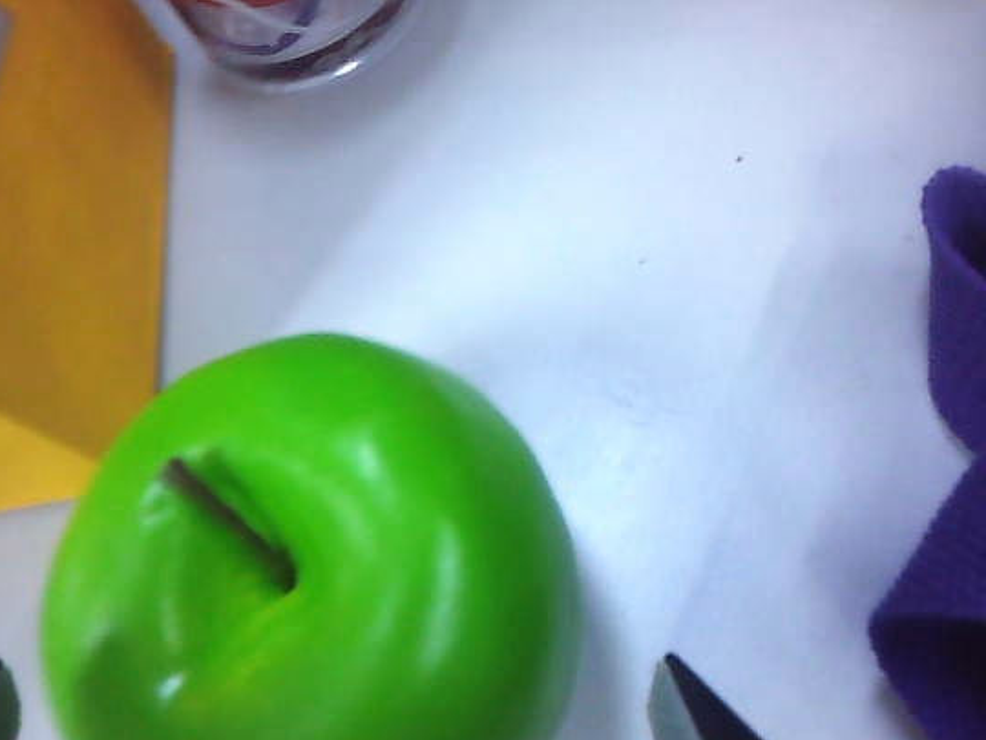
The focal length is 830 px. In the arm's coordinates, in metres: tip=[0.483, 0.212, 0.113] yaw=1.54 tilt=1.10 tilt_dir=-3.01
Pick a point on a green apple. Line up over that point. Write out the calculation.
Green apple: pixel (313, 570)
Spot straight below the gripper: (352, 678)
Offset right in the picture ≈ -0.006 m
Offset up in the picture ≈ 0.013 m
Picture right, in the arm's axes = (cos(yaw), sin(yaw)) = (cos(1.54), sin(1.54)) = (0.031, 1.000)
Picture up, in the arm's axes = (-sin(yaw), cos(yaw)) = (-1.000, 0.031)
Move = offset right × picture right + offset up × picture up = -0.006 × (0.031, 1.000) + 0.013 × (-1.000, 0.031) = (-0.013, -0.006) m
New position = tip + move = (0.483, 0.212) + (-0.013, -0.006) = (0.470, 0.206) m
Length of the move = √((-0.013)² + (-0.006)²) = 0.014 m
Lined up before moving (within 0.02 m)? 0.014 < 0.02, so yes
